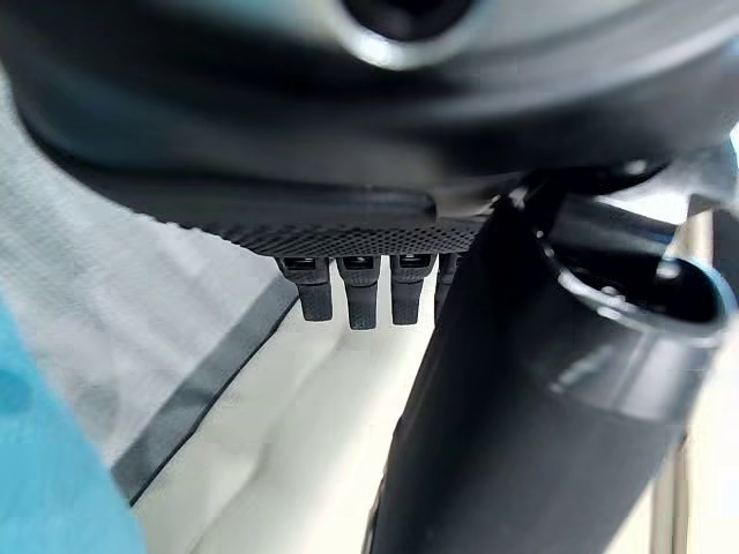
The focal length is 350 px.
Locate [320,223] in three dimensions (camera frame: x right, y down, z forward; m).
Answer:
(-0.013, -0.014, 0.071)

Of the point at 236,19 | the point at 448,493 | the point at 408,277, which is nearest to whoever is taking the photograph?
the point at 236,19

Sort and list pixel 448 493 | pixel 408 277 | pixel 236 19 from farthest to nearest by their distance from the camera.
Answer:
pixel 408 277 → pixel 448 493 → pixel 236 19

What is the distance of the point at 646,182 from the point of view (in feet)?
0.190

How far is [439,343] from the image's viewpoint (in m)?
0.077

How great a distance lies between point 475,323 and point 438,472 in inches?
1.26

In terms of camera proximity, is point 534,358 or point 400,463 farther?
point 400,463

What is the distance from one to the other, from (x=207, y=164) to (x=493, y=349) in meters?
0.057

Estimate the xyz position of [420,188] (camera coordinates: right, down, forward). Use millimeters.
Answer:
(6, -18, 61)

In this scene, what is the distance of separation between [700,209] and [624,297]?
18 mm

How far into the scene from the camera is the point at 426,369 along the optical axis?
0.267 ft

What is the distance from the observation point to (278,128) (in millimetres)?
52

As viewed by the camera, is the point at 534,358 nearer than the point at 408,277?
Yes

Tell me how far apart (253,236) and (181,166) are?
3.0 centimetres

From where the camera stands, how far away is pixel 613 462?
5.8cm

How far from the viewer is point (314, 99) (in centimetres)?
4.9

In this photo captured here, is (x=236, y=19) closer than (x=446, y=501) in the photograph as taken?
Yes

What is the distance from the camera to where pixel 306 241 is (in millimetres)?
101

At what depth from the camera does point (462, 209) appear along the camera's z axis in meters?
0.071

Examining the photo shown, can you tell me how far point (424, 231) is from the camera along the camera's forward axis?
0.092 metres

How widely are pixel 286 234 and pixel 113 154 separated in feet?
0.124

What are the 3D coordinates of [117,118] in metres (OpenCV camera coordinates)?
(-0.040, -0.025, 0.051)
